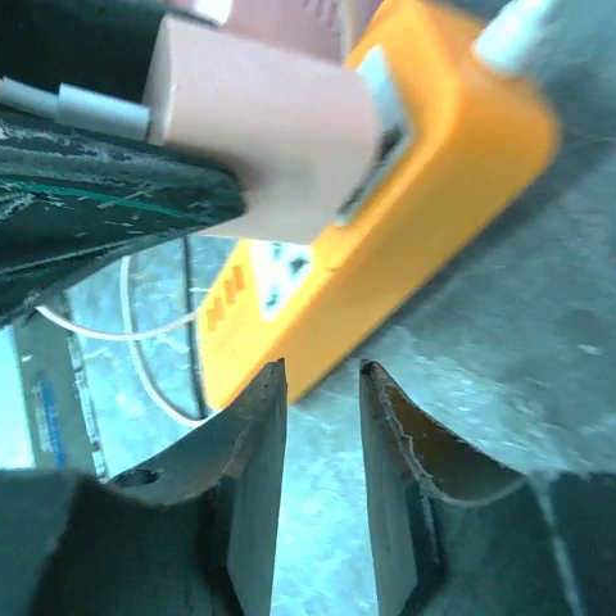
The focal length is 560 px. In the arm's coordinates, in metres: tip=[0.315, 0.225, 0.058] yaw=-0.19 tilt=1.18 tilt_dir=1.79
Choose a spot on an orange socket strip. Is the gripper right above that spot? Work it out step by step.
Orange socket strip: at (298, 313)
Where the gripper would land: (430, 373)
Gap right in the picture ≈ -0.016 m
Gap up in the picture ≈ 0.017 m
Picture right, in the arm's axes = (cos(yaw), sin(yaw)) = (cos(-0.19), sin(-0.19)) = (0.982, -0.189)
Picture up, in the arm's axes = (-sin(yaw), cos(yaw)) = (0.189, 0.982)
Move = gap right · picture right + gap up · picture up = -0.016 · (0.982, -0.189) + 0.017 · (0.189, 0.982) = (-0.012, 0.020) m
Target = tip + move = (0.315, 0.225) + (-0.012, 0.020) = (0.303, 0.245) m
Distance to move = √((-0.012)² + 0.020²) = 0.023 m
Lined up (within 0.02 m)? 0.023 ≥ 0.02, so no
